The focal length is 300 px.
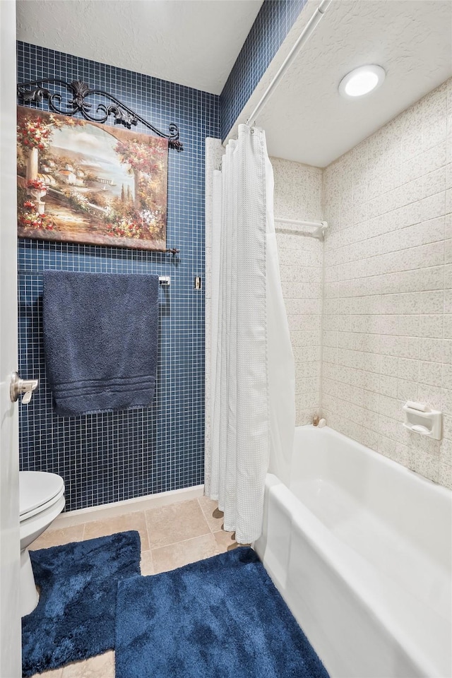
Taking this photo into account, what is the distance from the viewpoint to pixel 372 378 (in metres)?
1.72

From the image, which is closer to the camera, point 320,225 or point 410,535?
point 410,535

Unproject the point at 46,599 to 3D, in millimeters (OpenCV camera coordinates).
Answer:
(-731, 1065, 1239)

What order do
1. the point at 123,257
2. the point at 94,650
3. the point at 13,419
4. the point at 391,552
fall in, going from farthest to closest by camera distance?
the point at 123,257, the point at 391,552, the point at 94,650, the point at 13,419

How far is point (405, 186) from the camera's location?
1513 millimetres

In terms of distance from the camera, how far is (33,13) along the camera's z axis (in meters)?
1.39

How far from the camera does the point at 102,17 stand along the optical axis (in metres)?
1.42

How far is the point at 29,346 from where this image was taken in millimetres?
1579

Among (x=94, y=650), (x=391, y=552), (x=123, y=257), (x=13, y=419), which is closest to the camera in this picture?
(x=13, y=419)

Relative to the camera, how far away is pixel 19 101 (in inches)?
59.8

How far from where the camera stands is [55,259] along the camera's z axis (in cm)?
162

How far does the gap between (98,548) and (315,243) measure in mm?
2198

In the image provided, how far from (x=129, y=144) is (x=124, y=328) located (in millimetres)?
1037

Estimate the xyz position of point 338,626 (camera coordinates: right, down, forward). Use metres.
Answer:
(0.34, 0.87, 0.92)

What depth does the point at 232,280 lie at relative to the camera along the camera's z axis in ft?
4.97

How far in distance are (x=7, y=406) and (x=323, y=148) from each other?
2085 mm

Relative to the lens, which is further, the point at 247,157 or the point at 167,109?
the point at 167,109

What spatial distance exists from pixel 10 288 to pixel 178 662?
1.27 metres

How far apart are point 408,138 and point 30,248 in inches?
78.0

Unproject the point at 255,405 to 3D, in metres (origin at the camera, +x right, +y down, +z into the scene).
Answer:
(0.13, 0.30, 1.37)

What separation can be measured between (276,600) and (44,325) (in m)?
1.59

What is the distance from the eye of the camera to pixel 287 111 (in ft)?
5.07

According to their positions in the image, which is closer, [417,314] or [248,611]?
[248,611]
